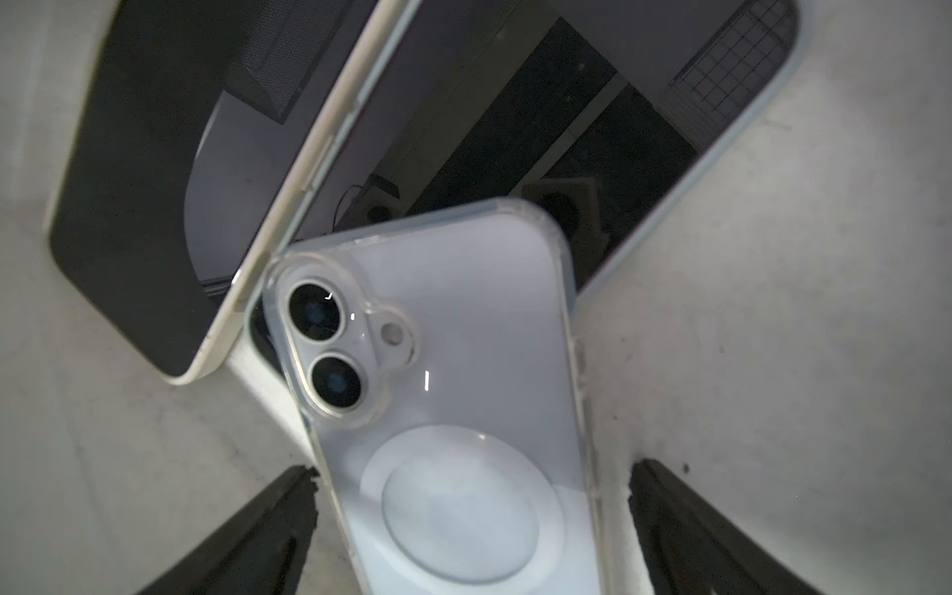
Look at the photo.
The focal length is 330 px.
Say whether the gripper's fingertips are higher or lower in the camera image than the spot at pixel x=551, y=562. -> higher
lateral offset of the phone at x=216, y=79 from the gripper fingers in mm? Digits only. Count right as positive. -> -71
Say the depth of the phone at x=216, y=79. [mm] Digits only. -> 92
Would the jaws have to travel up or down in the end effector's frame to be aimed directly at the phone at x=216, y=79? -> up
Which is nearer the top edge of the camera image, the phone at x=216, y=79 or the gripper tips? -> the phone at x=216, y=79
